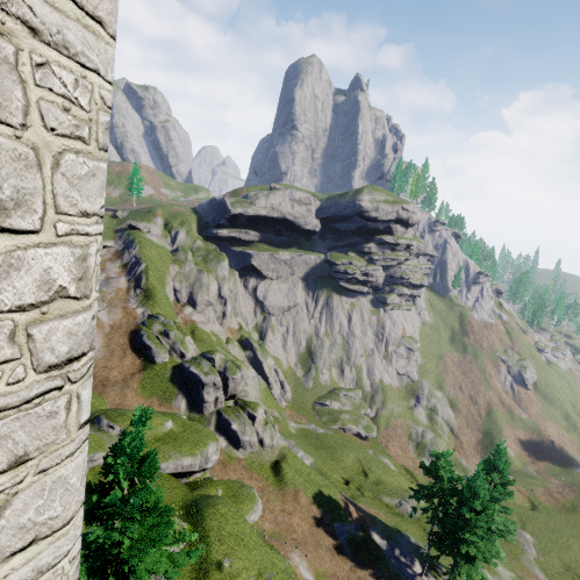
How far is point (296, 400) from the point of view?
69.4m

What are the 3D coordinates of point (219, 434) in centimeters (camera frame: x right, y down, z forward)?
(-767, 1534, 4023)

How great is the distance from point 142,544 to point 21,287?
13.4 meters

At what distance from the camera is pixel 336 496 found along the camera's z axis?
129 feet

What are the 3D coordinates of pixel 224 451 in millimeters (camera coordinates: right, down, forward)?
(-6829, 16681, 39097)

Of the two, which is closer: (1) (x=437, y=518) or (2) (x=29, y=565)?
(2) (x=29, y=565)

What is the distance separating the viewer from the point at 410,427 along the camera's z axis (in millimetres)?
71868

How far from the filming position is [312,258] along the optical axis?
258ft

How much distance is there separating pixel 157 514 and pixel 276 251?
2581 inches

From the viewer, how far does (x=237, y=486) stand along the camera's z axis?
2836 centimetres

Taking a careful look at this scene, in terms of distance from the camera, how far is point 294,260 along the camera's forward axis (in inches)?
3061

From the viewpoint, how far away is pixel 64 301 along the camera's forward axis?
3.37m

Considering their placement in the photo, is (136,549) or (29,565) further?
(136,549)

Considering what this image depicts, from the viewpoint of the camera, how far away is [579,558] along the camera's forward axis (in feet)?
169

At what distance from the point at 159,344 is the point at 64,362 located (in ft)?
143

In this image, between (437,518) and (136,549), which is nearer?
(136,549)

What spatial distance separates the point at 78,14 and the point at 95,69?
40 centimetres

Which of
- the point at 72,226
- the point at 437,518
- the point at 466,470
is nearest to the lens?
the point at 72,226

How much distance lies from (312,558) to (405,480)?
30504mm

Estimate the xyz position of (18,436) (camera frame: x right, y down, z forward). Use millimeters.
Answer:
(-2396, 1282, 3244)

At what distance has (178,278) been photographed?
65813 mm

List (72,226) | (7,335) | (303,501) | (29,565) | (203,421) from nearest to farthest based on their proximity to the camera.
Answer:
(7,335)
(72,226)
(29,565)
(303,501)
(203,421)

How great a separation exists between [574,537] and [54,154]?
75.8 meters
